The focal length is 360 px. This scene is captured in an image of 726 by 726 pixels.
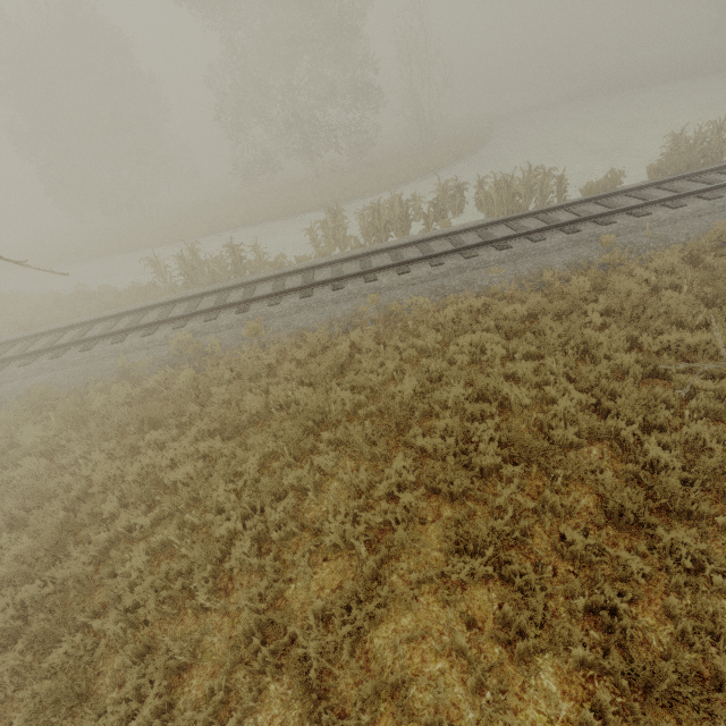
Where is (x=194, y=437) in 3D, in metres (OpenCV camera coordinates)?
(-3.43, 1.51, 7.39)

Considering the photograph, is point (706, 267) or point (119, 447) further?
point (706, 267)

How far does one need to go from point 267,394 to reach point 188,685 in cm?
524

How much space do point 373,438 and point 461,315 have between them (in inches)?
143

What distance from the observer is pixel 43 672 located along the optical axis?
4.46 m

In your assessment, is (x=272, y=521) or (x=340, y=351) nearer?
(x=272, y=521)

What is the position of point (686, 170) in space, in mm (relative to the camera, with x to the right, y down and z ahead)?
(12058, -7159, 13516)

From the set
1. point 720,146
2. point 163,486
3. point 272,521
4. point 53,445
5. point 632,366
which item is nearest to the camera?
point 272,521

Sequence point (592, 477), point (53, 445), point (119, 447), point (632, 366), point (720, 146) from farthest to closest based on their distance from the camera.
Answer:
1. point (720, 146)
2. point (53, 445)
3. point (119, 447)
4. point (632, 366)
5. point (592, 477)

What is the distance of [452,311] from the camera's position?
849 cm

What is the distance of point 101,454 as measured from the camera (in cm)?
711

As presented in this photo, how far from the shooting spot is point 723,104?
2431 cm

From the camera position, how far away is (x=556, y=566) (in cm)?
440

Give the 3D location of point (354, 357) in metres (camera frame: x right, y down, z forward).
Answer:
(-0.21, -0.13, 8.94)

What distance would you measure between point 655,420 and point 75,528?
30.9 ft

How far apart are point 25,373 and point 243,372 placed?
7.36m

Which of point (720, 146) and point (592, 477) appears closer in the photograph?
point (592, 477)

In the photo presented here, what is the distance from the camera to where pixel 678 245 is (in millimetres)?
8828

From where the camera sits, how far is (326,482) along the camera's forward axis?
6.11 meters

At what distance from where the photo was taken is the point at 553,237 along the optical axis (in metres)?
10.4

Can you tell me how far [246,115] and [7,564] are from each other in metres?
30.5

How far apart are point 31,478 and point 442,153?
1248 inches
